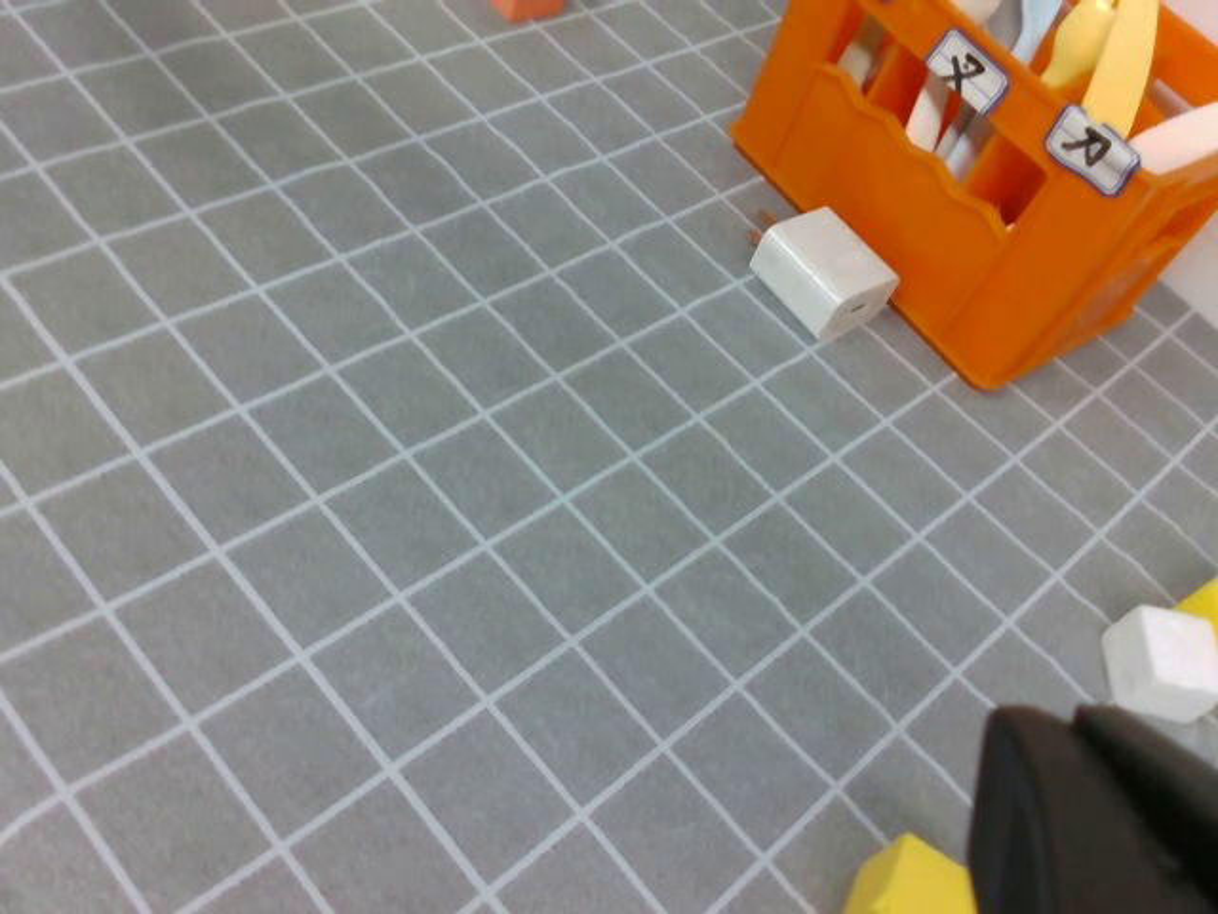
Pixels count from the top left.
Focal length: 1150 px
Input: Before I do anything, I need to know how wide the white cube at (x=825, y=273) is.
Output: It measures about 6.3 centimetres.
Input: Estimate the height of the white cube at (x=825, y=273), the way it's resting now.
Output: It's 2.5 centimetres tall.
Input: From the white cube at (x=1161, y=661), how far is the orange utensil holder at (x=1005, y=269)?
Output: Roughly 17.5 centimetres in a straight line.
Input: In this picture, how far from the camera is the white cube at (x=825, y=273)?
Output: Its depth is about 51.6 centimetres.
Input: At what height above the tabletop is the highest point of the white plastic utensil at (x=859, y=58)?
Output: It reaches 8.4 centimetres.
